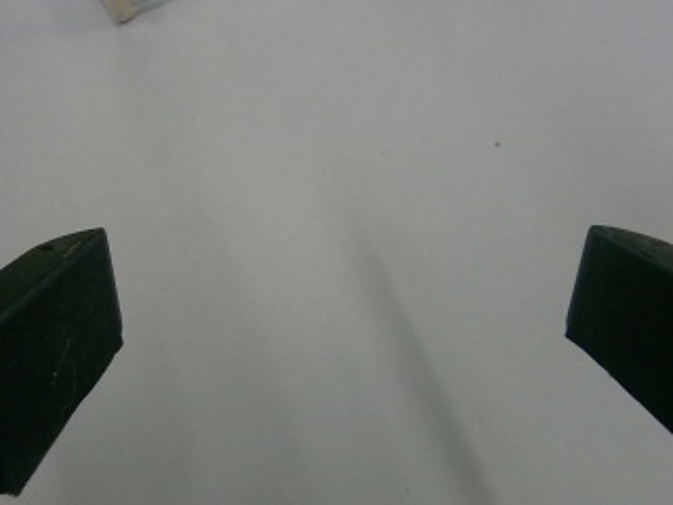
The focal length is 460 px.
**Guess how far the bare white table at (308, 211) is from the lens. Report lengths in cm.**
19.9 cm.

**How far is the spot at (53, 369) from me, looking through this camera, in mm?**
65 mm.

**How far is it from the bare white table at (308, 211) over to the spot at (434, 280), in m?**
0.061 m.

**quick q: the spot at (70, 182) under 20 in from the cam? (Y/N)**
Y.

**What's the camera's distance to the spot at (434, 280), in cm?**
18.9 cm.

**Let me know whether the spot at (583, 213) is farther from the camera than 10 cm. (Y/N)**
Y.

